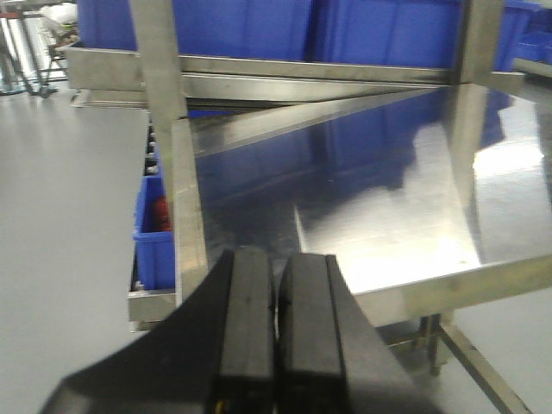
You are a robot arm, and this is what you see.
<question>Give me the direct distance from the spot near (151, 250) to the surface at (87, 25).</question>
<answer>0.464 m</answer>
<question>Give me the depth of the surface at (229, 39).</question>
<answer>0.840 m</answer>
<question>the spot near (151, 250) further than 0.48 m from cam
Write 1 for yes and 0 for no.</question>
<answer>1</answer>
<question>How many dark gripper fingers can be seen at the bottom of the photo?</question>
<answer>Two fingers</answer>
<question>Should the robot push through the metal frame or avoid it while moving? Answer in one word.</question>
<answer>Avoid</answer>
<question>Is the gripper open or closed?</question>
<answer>The gripper looks closed, with its two dark fingers almost touching.</answer>
